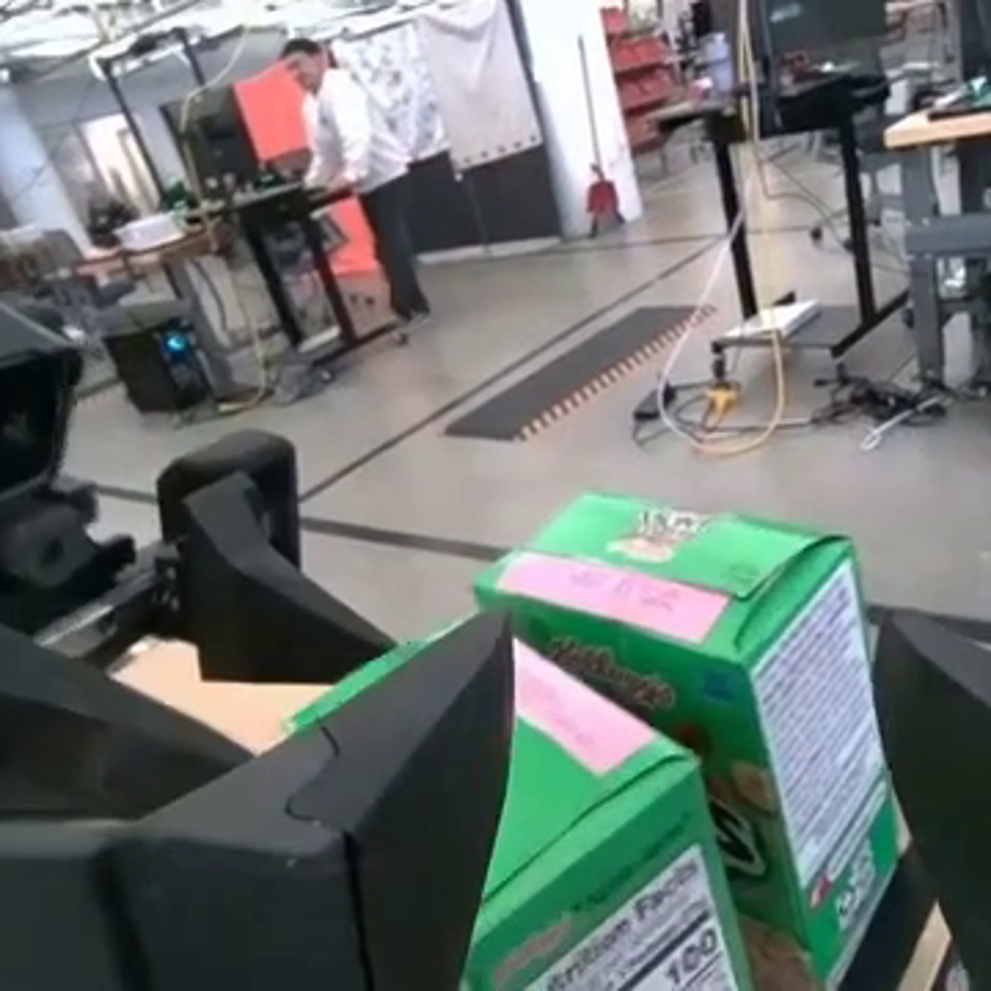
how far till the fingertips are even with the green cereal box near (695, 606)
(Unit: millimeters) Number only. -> 51
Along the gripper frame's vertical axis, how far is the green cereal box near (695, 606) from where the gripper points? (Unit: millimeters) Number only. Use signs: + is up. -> -20
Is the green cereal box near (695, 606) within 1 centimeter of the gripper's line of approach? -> nope
